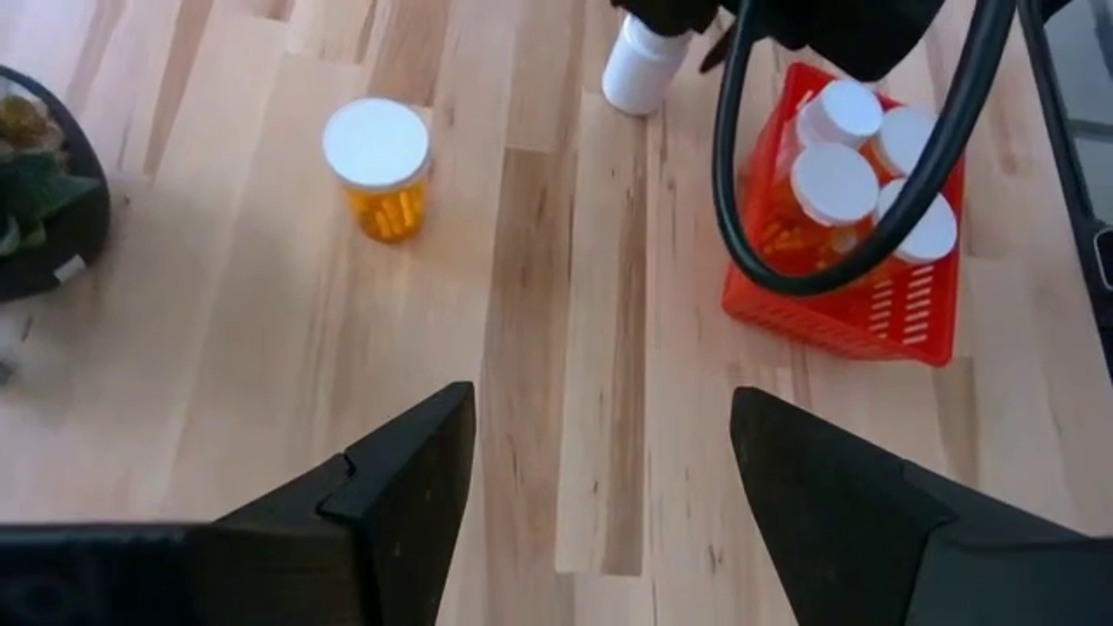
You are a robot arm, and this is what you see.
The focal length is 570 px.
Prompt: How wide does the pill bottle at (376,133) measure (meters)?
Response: About 0.041 meters

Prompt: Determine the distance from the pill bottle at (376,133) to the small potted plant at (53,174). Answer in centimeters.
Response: About 11.6 centimeters

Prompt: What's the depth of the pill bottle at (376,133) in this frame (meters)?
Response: About 0.247 meters

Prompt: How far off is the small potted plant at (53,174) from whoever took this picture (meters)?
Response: About 0.202 meters

